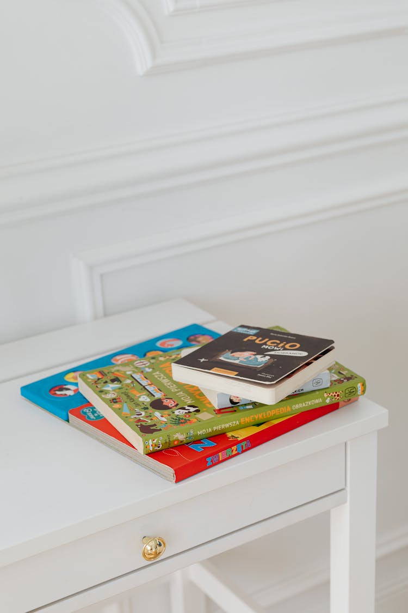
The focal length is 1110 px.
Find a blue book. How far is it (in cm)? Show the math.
Pixel: (66, 381)
Endpoints: (31, 401), (212, 331)
Size in the image = √((212 - 31)² + (401 - 331)²) = 194 px
Physical size ≈ 25.1 cm
Depth = focal length · physical size / size in the image = 1110 · 25.1 / 194 = 143.6 cm
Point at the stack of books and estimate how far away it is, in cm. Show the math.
Pixel: (200, 395)
Endpoints: (26, 398), (362, 378)
Size in the image = √((362 - 26)² + (398 - 378)²) = 337 px
Physical size ≈ 39.1 cm
Depth = focal length · physical size / size in the image = 1110 · 39.1 / 337 = 128.8 cm
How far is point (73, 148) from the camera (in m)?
1.60
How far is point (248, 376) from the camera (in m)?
1.26
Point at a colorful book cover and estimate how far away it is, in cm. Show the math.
Pixel: (178, 405)
Endpoints: (83, 395), (362, 392)
Size in the image = √((362 - 83)² + (395 - 392)²) = 279 px
Physical size ≈ 32.4 cm
Depth = focal length · physical size / size in the image = 1110 · 32.4 / 279 = 128.9 cm
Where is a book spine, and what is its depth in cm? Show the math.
Pixel: (260, 413)
Endpoints: (143, 446), (365, 383)
Size in the image = √((365 - 143)² + (446 - 383)²) = 231 px
Physical size ≈ 26.4 cm
Depth = focal length · physical size / size in the image = 1110 · 26.4 / 231 = 126.9 cm
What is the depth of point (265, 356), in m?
1.31
